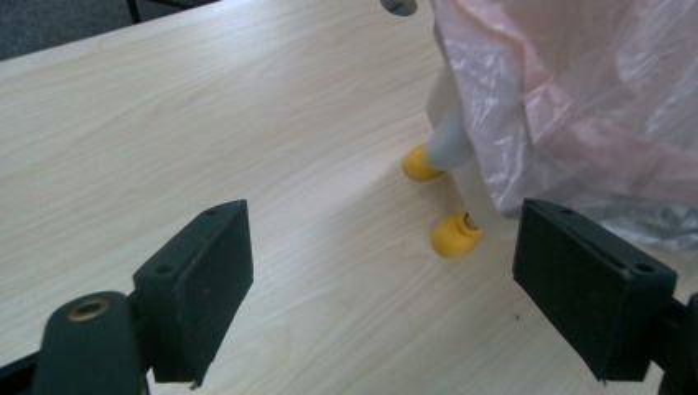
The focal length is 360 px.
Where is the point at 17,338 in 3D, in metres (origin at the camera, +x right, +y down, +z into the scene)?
(-0.233, 0.099, 0.250)

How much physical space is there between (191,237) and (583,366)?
0.358 m

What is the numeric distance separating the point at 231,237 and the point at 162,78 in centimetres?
33.7

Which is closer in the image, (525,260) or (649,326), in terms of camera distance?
(649,326)

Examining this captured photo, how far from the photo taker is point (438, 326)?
0.300 meters

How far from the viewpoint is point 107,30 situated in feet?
3.807

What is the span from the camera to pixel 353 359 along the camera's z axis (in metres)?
0.279

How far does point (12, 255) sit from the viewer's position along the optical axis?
0.269m

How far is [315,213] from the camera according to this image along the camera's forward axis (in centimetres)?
32.2

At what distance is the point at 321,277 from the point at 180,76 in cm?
24.5

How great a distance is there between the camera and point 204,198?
311 millimetres

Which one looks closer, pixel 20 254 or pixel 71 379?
pixel 71 379

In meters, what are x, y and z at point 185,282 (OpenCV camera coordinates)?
(-0.030, 0.015, 0.065)

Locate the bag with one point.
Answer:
[593, 106]

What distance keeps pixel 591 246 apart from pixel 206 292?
0.080 metres

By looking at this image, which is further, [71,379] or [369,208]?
[369,208]

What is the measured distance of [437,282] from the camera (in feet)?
1.034

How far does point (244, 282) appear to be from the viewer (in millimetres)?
91
